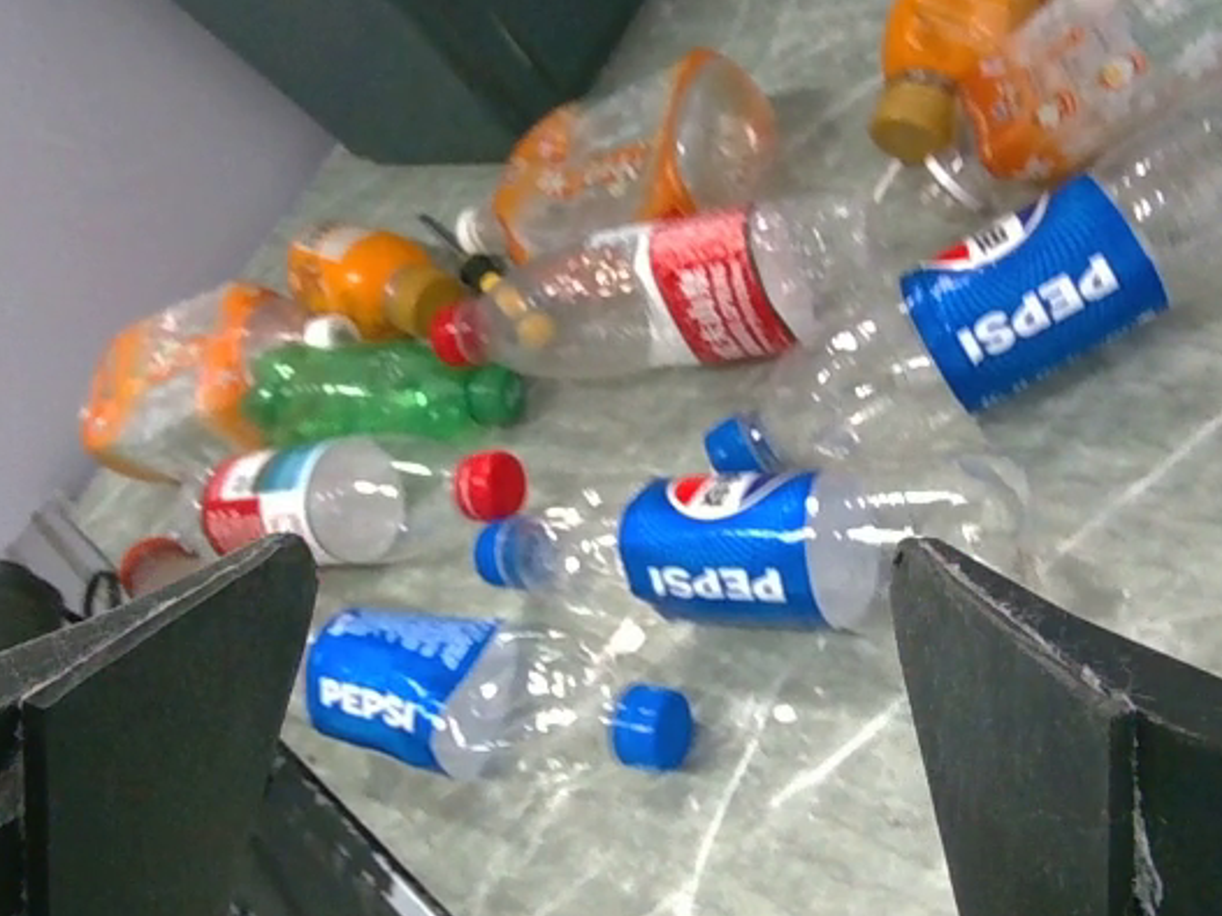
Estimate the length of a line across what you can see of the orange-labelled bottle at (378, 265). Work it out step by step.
Physical size ≈ 5.6 cm
Edge pixels: (351, 320), (394, 235)
Size in the image = √((394 - 351)² + (320 - 235)²) = 95 px
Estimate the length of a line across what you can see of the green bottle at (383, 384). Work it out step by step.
Physical size ≈ 4.6 cm
Edge pixels: (382, 345), (386, 433)
Size in the image = √((386 - 382)² + (433 - 345)²) = 88 px
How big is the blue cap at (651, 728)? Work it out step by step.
Physical size ≈ 2.9 cm
Edge pixels: (645, 769), (659, 687)
Size in the image = √((659 - 645)² + (769 - 687)²) = 83 px
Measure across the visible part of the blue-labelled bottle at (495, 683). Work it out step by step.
Physical size ≈ 6.2 cm
Edge pixels: (487, 774), (502, 622)
Size in the image = √((502 - 487)² + (774 - 622)²) = 153 px
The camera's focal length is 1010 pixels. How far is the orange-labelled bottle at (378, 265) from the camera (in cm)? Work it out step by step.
Depth = focal length · physical size / size in the image = 1010 · 5.6 / 95 = 59.5 cm
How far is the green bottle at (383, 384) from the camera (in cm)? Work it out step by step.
Depth = focal length · physical size / size in the image = 1010 · 4.6 / 88 = 52.8 cm
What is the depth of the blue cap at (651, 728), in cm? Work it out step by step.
Depth = focal length · physical size / size in the image = 1010 · 2.9 / 83 = 35.3 cm
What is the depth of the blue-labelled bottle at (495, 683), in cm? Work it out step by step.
Depth = focal length · physical size / size in the image = 1010 · 6.2 / 153 = 40.9 cm
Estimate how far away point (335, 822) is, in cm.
45.1
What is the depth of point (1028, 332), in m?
0.344
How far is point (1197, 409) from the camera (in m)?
0.344
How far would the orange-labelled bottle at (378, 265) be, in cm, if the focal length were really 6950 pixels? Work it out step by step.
Depth = focal length · physical size / size in the image = 6950 · 5.6 / 95 = 409.7 cm
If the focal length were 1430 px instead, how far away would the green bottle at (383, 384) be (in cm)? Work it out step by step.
Depth = focal length · physical size / size in the image = 1430 · 4.6 / 88 = 74.7 cm
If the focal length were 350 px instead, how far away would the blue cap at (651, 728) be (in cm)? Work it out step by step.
Depth = focal length · physical size / size in the image = 350 · 2.9 / 83 = 12.2 cm
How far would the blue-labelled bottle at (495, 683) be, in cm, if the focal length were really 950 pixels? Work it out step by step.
Depth = focal length · physical size / size in the image = 950 · 6.2 / 153 = 38.5 cm
